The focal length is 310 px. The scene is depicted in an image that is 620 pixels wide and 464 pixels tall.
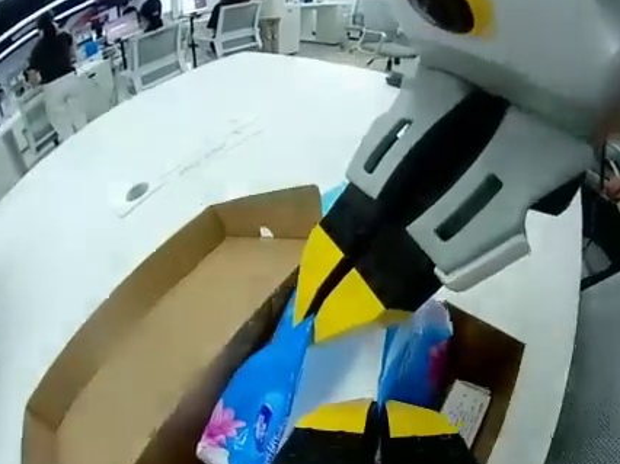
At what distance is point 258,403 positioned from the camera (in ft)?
0.38

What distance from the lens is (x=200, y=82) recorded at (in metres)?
0.79

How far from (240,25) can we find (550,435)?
10.630ft

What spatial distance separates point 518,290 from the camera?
27.1cm

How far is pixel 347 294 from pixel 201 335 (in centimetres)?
12.1

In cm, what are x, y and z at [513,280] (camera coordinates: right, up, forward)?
(22.1, -5.1, 28.0)

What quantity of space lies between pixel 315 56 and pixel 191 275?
3923 millimetres

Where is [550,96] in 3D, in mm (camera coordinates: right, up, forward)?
(58, 37, 54)

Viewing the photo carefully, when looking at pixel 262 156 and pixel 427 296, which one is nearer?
pixel 427 296

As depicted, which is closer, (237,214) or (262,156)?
(237,214)

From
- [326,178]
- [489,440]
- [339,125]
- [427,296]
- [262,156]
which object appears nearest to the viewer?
[427,296]

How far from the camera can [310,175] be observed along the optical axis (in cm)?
41.8

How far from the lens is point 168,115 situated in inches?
24.69

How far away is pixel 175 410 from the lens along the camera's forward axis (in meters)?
0.14

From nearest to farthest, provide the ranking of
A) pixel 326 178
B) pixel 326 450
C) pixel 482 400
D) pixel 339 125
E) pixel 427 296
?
pixel 326 450 < pixel 427 296 < pixel 482 400 < pixel 326 178 < pixel 339 125

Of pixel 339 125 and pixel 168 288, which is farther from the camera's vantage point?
pixel 339 125

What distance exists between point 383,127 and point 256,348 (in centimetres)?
14.7

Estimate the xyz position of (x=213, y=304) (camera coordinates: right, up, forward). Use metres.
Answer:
(-0.071, -0.050, 0.210)

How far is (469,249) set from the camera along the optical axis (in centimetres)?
8.1

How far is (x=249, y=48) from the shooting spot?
260.3 centimetres

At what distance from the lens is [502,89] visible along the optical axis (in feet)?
0.24

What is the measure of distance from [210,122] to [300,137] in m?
0.21

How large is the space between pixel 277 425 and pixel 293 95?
25.95 inches
